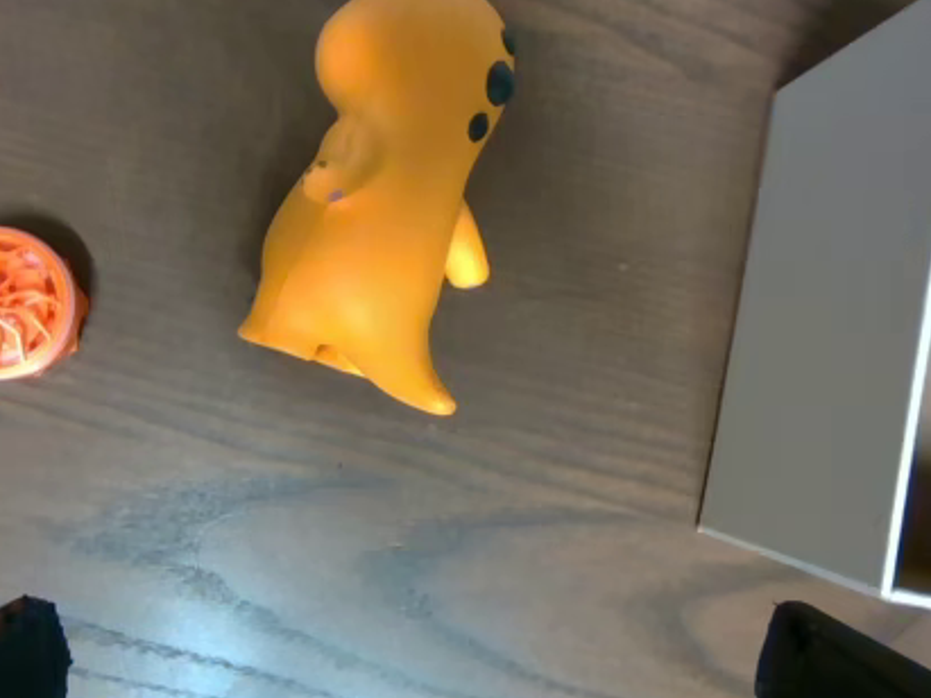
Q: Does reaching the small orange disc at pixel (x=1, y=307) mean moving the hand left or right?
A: I'm going with left.
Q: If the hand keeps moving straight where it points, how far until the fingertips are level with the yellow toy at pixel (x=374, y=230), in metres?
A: 0.146 m more.
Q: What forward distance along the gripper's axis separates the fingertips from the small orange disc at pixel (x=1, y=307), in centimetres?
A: Roughly 16.0 cm.
